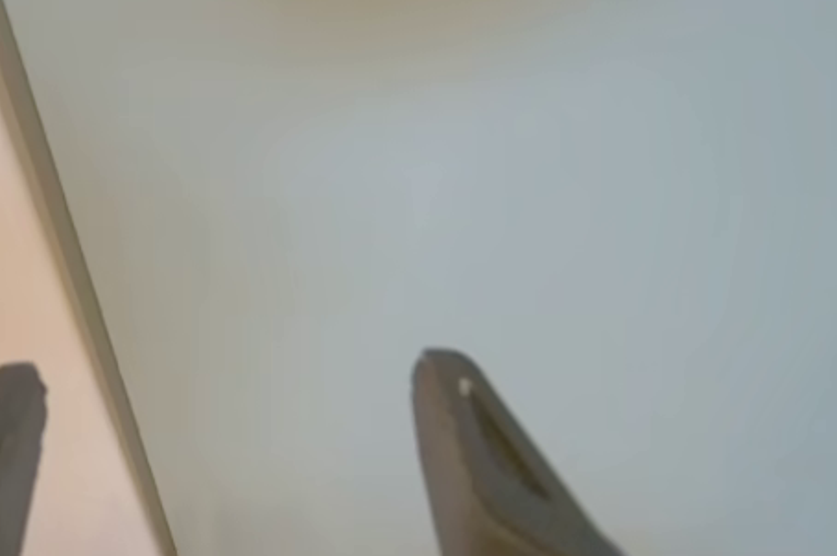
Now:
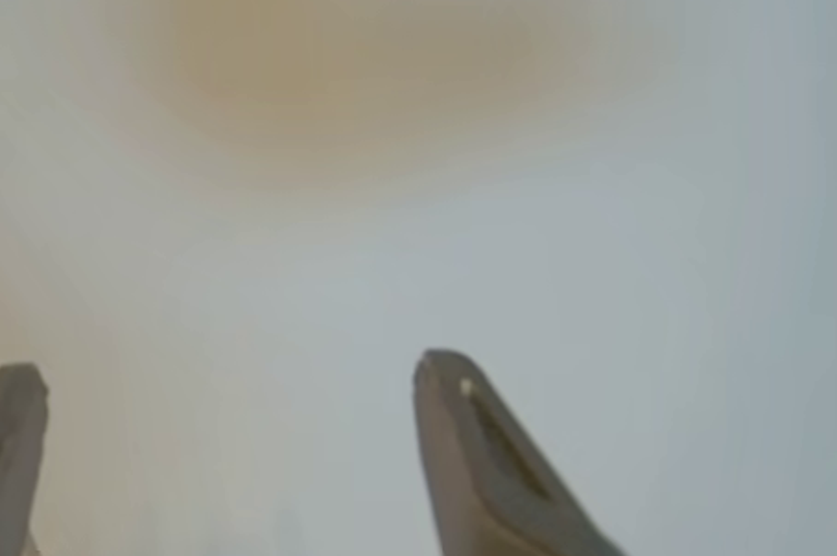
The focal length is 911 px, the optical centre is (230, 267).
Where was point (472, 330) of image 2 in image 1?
[526, 203]
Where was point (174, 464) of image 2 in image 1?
[255, 326]
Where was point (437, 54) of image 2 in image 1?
out of view
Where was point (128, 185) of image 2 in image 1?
[230, 63]
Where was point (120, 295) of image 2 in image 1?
[218, 166]
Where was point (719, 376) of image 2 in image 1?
[748, 252]
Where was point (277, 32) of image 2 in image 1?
out of view
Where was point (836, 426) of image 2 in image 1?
out of view
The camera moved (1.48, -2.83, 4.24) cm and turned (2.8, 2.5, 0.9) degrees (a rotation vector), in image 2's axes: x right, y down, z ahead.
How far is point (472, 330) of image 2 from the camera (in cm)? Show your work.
In image 1: (526, 203)
Lens distortion: small
With the camera's turn undone = (526, 203) rotated by (-2.8, -2.5, -0.9) degrees = (481, 244)
Shift in y = 244 - 330 = -86 px
Pixels from centre = 244 - 267 = -23 px
Depth = (focal length * move down - pixels from centre * move ahead) / shift = (911 * (-2.83) - (-23) * 4.24) / (-86) = (-2578.13 - (-97.52)) / (-86) = -2480.61 / (-86) = 28.8 cm
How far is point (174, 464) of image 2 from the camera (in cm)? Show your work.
In image 1: (255, 326)
Lens distortion: small
With the camera's turn undone = (255, 326) rotated by (-2.8, -2.5, -0.9) degrees = (217, 371)
Shift in y = 371 - 464 = -93 px
Pixels from centre = 371 - 267 = 104 px
Depth = (focal length * move down - pixels from centre * move ahead) / shift = (911 * (-2.83) - 104 * 4.24) / (-93) = (-2578.13 - 440.96) / (-93) = -3019.09 / (-93) = 32.5 cm
